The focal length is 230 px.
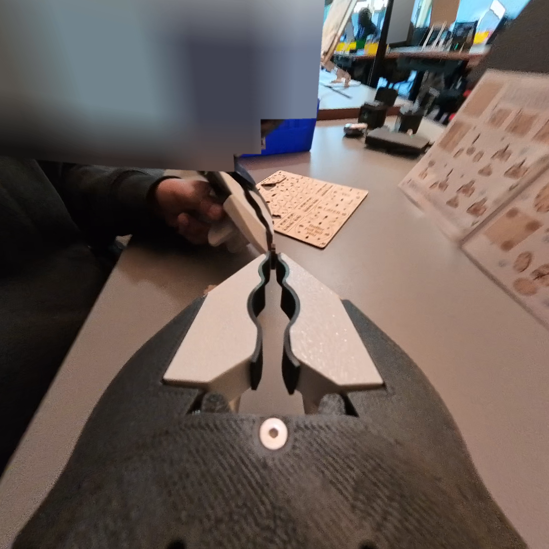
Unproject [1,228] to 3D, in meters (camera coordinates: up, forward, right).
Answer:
(0.040, 0.198, -0.235)

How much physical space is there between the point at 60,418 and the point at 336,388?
8.66 inches

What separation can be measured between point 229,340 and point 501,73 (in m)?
0.470

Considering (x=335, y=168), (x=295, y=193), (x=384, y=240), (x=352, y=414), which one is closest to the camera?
(x=352, y=414)

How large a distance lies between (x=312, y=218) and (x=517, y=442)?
29.9cm

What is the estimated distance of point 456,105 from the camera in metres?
2.071

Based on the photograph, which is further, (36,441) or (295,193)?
(295,193)

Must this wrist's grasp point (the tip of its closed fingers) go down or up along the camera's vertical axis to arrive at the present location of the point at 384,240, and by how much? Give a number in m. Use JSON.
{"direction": "up", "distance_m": 0.032}

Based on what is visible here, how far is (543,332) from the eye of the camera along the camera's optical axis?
21.3 centimetres

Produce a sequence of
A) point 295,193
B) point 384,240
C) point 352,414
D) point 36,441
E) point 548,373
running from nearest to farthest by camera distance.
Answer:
1. point 352,414
2. point 36,441
3. point 548,373
4. point 384,240
5. point 295,193

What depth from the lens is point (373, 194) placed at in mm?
403

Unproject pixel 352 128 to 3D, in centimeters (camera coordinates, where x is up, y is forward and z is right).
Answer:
(38.6, 60.8, 20.6)

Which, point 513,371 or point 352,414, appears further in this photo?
point 513,371

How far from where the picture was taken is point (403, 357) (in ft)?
0.233

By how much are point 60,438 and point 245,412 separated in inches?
5.14

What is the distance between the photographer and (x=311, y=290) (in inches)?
3.94

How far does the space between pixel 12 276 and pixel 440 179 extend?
0.527 meters

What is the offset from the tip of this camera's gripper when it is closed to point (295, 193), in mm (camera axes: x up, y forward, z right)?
(129, 254, 37)

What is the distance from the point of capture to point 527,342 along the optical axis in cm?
20.7

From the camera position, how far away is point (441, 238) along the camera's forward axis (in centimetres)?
31.3

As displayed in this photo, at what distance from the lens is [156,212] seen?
28.2 centimetres

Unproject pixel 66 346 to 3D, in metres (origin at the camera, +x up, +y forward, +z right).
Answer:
(-0.068, 0.216, -0.196)

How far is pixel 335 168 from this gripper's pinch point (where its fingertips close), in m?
0.415

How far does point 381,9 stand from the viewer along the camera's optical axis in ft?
13.970

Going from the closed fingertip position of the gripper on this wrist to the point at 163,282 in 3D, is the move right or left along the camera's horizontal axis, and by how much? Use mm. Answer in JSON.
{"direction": "left", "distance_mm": 129}

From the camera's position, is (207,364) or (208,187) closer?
(207,364)

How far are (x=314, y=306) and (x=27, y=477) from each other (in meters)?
0.218
